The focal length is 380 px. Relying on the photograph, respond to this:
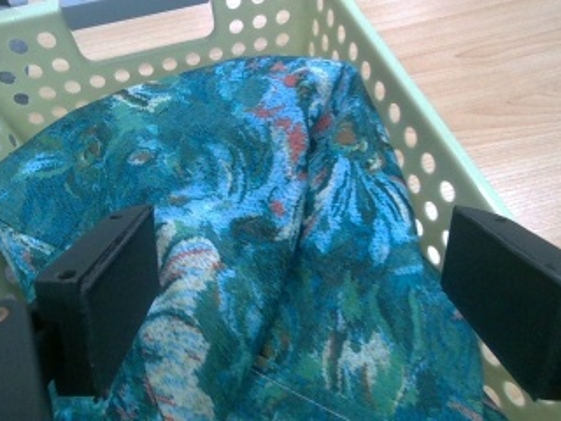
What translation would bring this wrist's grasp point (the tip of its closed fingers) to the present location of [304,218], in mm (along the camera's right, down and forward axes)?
(4, -3, 42)

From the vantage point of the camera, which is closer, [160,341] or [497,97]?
[160,341]

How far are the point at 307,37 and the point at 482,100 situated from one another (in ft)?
0.44

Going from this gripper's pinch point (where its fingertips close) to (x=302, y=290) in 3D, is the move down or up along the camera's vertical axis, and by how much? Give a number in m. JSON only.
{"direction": "down", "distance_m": 0.024}

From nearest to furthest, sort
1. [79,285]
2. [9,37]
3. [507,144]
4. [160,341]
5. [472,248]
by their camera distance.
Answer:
[79,285] < [472,248] < [160,341] < [9,37] < [507,144]

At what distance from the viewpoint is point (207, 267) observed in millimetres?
135

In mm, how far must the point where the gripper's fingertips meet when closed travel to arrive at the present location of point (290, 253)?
35

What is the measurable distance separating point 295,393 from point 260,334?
25 millimetres

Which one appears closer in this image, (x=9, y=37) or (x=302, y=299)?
(x=302, y=299)

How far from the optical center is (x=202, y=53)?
9.24 inches

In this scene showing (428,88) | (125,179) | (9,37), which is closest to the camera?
(125,179)

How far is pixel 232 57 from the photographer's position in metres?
0.24

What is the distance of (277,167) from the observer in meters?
0.15

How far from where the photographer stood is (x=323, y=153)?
163mm

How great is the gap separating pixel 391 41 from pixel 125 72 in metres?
0.21

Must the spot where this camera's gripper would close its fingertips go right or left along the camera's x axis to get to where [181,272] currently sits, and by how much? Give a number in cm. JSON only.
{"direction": "left", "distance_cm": 4.1}

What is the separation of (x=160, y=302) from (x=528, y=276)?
107 millimetres

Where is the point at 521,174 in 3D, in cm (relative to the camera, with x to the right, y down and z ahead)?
(15.2, -2.3, 24.5)

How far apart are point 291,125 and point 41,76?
157 millimetres

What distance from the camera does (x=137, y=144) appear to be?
157 mm

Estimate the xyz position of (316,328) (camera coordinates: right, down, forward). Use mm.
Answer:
(13, 44, 143)

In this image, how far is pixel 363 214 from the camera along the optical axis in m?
0.16

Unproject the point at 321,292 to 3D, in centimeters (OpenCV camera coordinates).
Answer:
(1.6, 3.1, 14.6)

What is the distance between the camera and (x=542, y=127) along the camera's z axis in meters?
0.27

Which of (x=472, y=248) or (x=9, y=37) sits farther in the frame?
(x=9, y=37)

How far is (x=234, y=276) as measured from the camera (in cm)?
13.6

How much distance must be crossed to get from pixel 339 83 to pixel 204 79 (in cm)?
6.2
